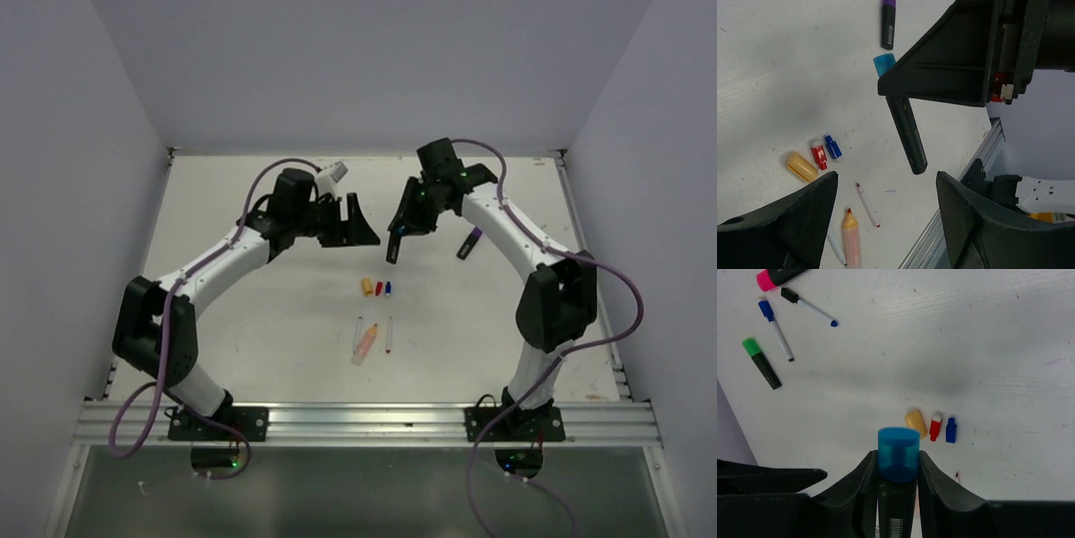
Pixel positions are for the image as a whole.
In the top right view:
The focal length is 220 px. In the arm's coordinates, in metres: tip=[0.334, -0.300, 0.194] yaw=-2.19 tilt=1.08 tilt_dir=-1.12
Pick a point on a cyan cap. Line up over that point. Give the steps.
Cyan cap: at (883, 63)
Going straight down, the gripper lands at: (802, 160)
Error right in the picture ≈ 0.015 m
Error up in the picture ≈ 0.086 m
Picture right, in the arm's axes = (cos(yaw), sin(yaw)) = (cos(-2.19), sin(-2.19)) = (-0.580, -0.814)
Picture up, in the arm's axes = (-sin(yaw), cos(yaw)) = (0.814, -0.580)
Move = error right * picture right + error up * picture up = 0.015 * (-0.580, -0.814) + 0.086 * (0.814, -0.580) = (0.061, -0.062) m
Target = tip + move = (0.334, -0.300) + (0.061, -0.062) = (0.395, -0.362) m
Distance to move = sqrt(0.061^2 + (-0.062)^2) = 0.087 m
Lined up to begin with (within 0.02 m)? 0.087 >= 0.02, so no
